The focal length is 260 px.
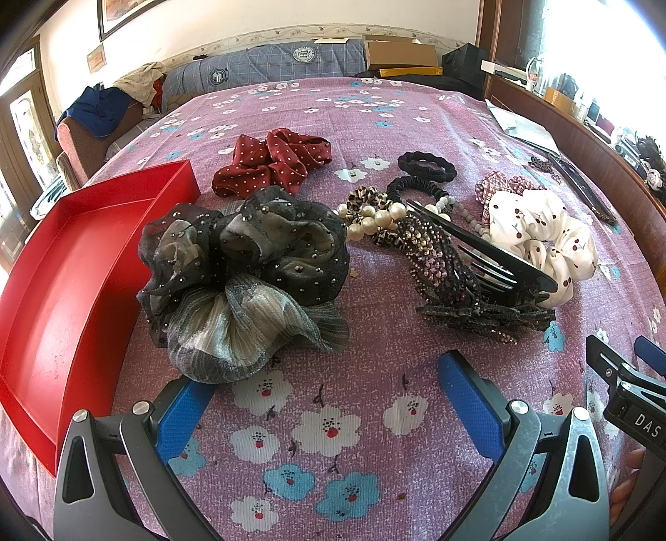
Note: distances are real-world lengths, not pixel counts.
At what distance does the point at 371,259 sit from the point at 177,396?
12.2cm

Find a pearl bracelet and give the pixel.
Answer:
(375, 219)

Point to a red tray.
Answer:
[63, 266]

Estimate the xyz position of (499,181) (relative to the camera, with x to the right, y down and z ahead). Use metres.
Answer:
(0.127, -0.073, 0.154)

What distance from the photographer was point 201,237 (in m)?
0.097

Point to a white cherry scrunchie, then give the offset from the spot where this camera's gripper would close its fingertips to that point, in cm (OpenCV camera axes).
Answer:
[541, 237], offset (13.4, -6.0, -0.9)

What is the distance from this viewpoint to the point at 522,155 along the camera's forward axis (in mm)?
275

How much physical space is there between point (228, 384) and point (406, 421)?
8.2cm

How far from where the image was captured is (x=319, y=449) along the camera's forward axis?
0.089 m

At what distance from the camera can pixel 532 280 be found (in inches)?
3.98

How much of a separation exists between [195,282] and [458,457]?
136 mm

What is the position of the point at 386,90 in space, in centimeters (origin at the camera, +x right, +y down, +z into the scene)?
(11.4, -39.1, 42.2)

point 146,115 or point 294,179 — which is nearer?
point 294,179

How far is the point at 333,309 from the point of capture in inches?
4.34

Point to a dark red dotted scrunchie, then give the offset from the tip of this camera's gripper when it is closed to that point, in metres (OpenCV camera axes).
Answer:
(275,160), offset (-0.042, -0.122, 0.043)

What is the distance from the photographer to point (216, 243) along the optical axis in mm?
96

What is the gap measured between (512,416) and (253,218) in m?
0.117

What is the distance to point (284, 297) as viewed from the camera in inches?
3.84

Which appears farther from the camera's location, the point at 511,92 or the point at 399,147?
the point at 511,92

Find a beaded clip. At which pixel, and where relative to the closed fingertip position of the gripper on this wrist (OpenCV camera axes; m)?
(438, 262), offset (0.050, -0.042, -0.018)

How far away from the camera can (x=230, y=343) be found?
0.089m

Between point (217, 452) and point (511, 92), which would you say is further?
point (511, 92)
